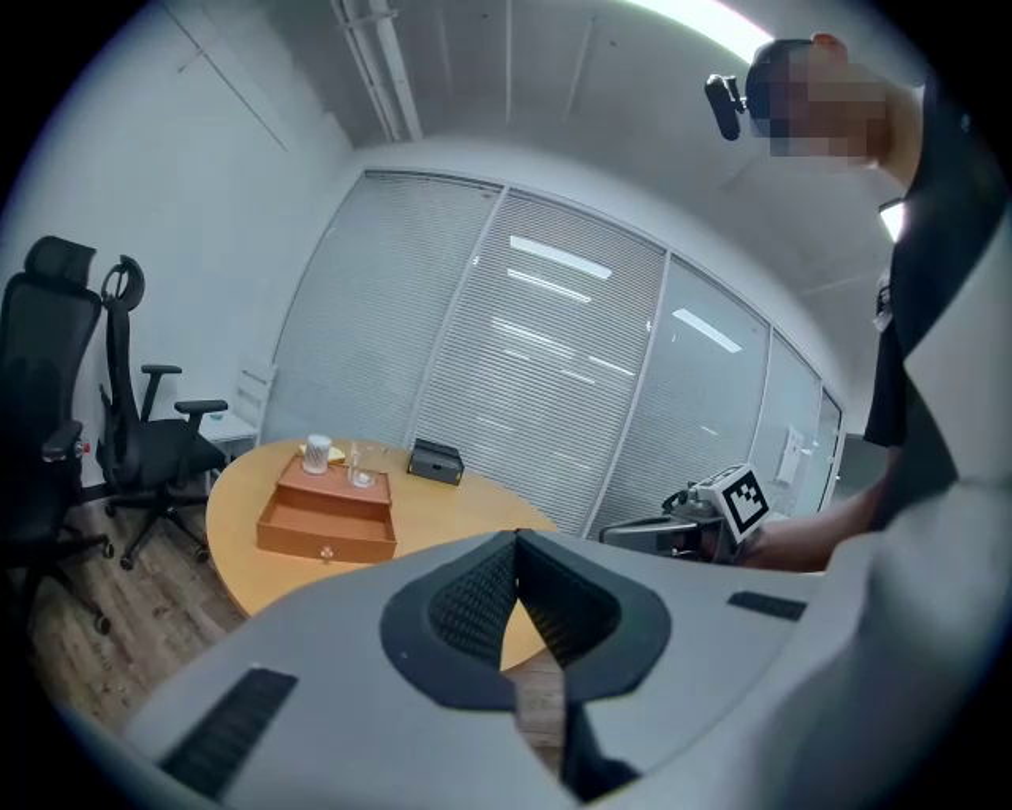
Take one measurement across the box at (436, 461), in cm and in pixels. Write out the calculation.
True size ≈ 19.7 cm
Endpoints: (412, 455), (462, 468)
Size in pixels = √((462 − 412)² + (468 − 455)²) = 52 px
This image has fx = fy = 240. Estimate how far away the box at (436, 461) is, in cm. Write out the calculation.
Distance = focal length × true size / size in pixels = 240 × 19.7 / 52 = 90.9 cm
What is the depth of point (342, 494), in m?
0.417
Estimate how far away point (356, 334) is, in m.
1.198
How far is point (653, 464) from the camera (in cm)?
123.8
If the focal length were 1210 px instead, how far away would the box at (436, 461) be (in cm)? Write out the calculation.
Distance = focal length × true size / size in pixels = 1210 × 19.7 / 52 = 458.4 cm
